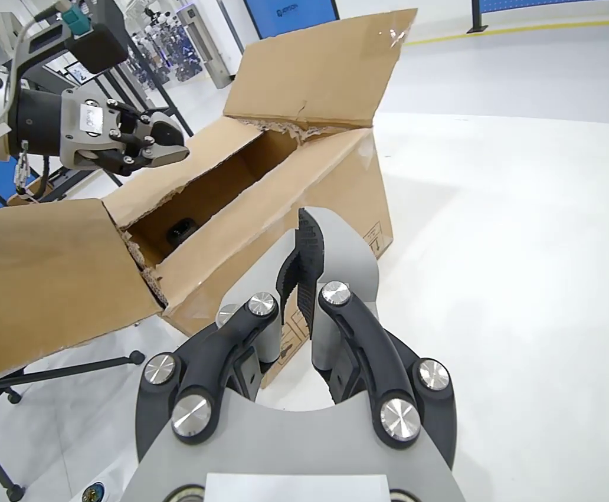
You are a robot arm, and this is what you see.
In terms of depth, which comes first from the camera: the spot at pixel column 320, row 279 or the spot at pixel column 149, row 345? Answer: the spot at pixel column 320, row 279
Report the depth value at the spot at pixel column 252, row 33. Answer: 362.9 centimetres
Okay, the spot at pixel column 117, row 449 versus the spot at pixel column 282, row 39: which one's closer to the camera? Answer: the spot at pixel column 282, row 39
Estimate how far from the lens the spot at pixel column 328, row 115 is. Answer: 29.0 centimetres
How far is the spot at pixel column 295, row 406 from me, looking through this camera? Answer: 28.2 centimetres
